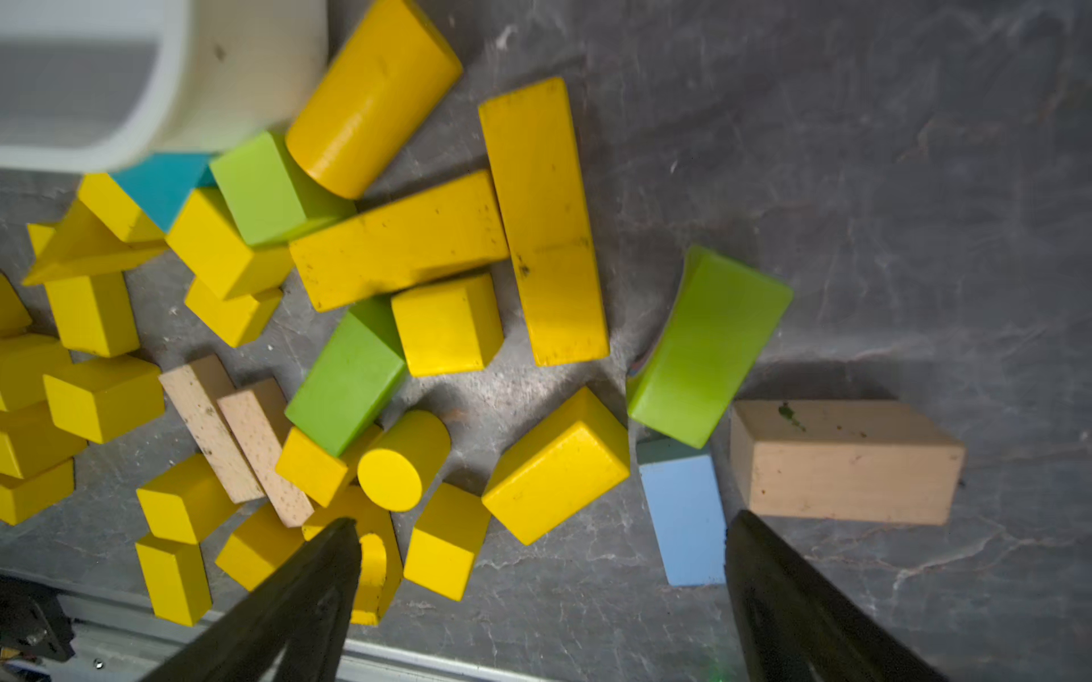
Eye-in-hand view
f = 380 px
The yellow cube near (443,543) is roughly 3.1 cm across.
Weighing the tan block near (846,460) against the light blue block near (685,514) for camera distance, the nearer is the tan block.
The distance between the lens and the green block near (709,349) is 12.4 cm.
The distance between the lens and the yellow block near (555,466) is 14.9 cm.
